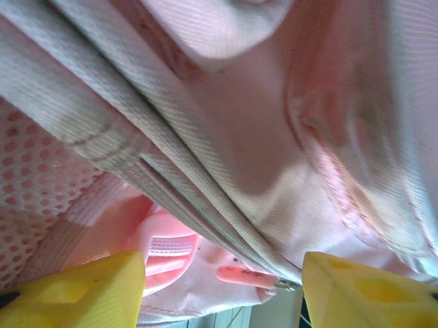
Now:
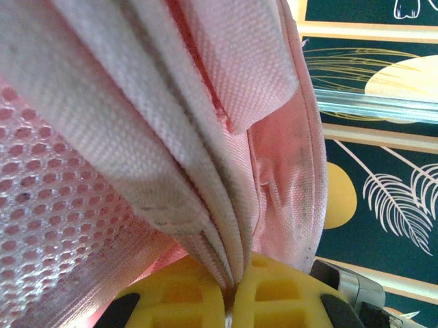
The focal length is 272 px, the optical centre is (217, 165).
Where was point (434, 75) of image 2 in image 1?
out of view
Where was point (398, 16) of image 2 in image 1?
out of view
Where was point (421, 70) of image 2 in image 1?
out of view
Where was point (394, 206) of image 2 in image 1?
out of view
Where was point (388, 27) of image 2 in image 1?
out of view
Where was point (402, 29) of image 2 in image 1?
out of view
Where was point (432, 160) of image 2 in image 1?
out of view
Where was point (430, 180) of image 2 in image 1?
out of view
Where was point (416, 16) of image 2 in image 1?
out of view
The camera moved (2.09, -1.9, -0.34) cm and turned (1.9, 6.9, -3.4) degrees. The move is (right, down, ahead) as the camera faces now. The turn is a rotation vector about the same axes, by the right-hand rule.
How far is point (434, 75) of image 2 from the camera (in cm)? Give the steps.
Match in image 1: out of view, so can't triangulate
Estimated depth ≈ 56.1 cm
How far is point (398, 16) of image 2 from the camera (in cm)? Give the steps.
Match in image 1: out of view, so can't triangulate
Estimated depth ≈ 43.7 cm
